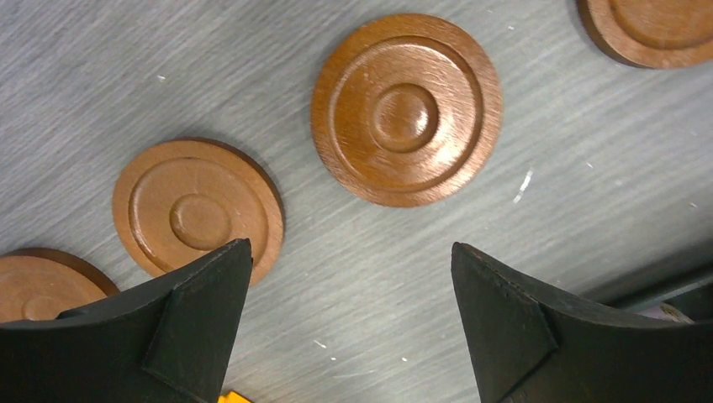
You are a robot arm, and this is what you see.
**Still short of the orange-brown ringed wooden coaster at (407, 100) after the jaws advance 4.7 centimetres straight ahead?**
yes

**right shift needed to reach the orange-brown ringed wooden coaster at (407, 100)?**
yes

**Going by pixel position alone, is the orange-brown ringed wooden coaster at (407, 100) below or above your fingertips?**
above

